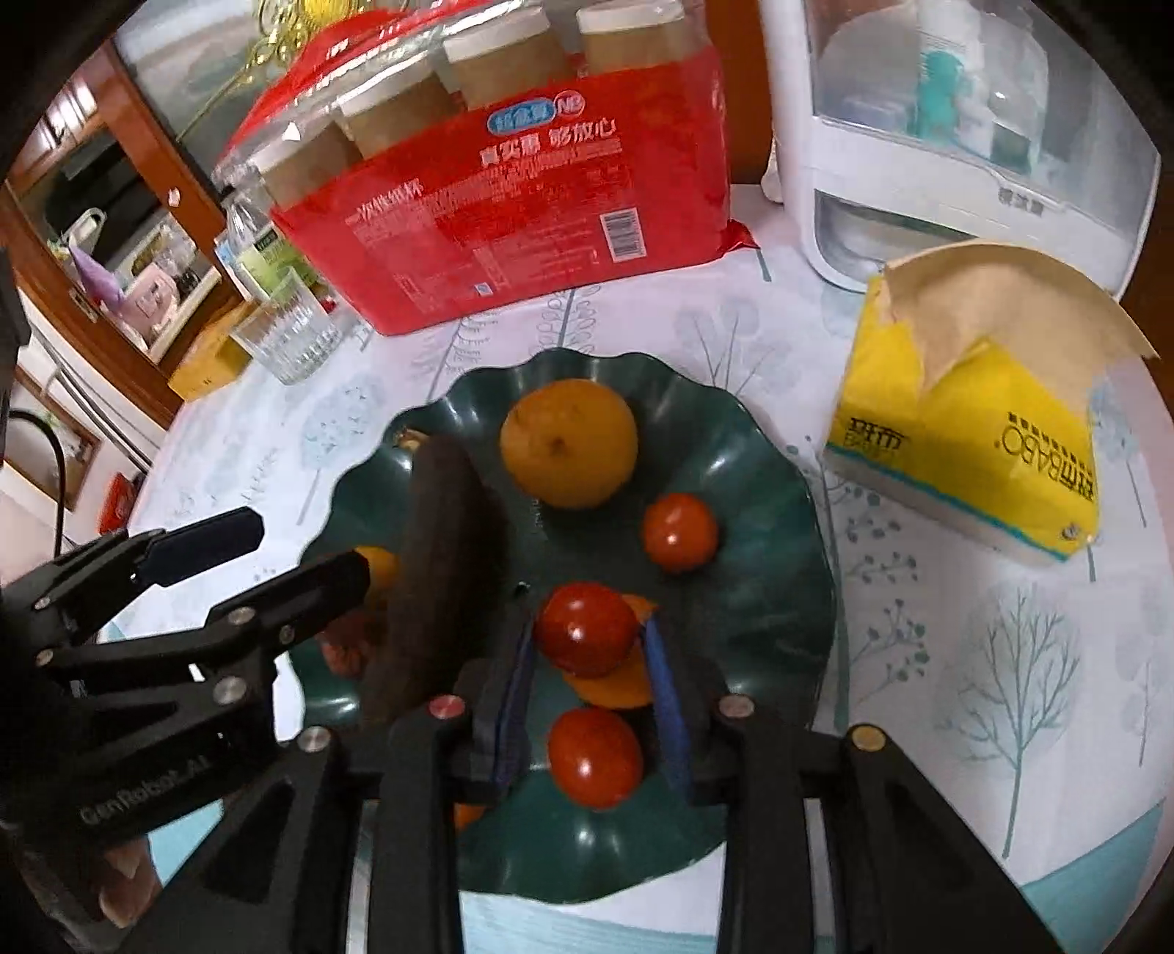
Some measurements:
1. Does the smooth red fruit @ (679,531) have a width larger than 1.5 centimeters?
yes
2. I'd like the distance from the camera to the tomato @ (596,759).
about 12.5 centimeters
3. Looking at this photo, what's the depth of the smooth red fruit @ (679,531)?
about 15.9 centimeters
